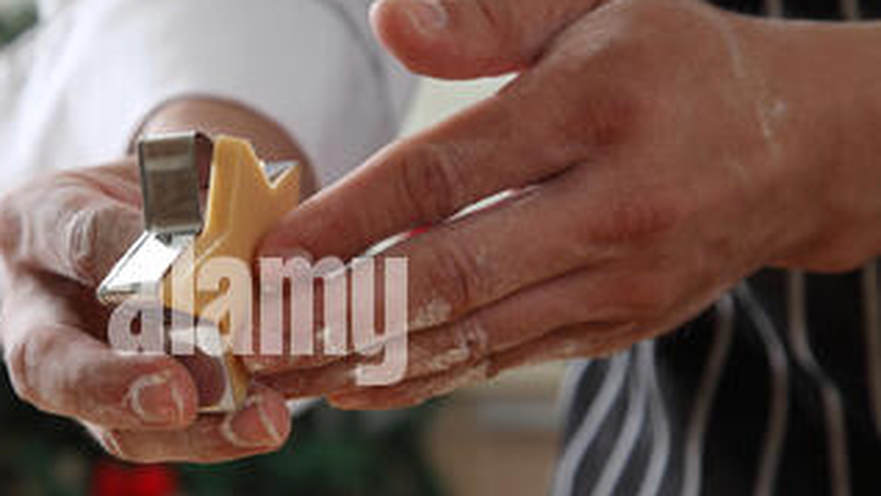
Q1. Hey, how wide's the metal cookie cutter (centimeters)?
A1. 6.3

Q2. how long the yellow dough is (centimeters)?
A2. 6.0

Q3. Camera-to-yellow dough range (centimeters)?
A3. 49.9

